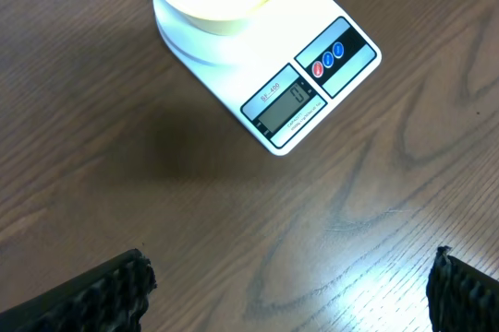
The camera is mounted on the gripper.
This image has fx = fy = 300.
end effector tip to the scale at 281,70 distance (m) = 0.232
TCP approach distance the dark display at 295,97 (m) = 0.220
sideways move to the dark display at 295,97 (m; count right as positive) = 0.002
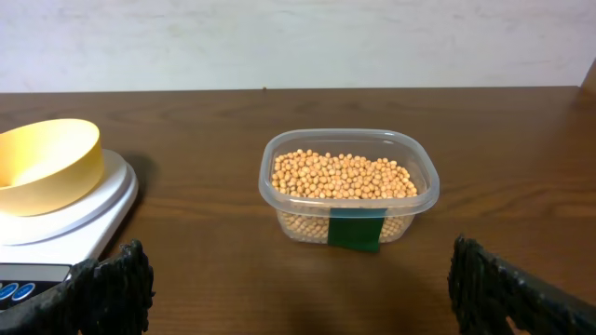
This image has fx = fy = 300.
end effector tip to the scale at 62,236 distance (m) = 0.293
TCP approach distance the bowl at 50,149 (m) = 0.234
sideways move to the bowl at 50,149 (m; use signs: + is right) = -0.270
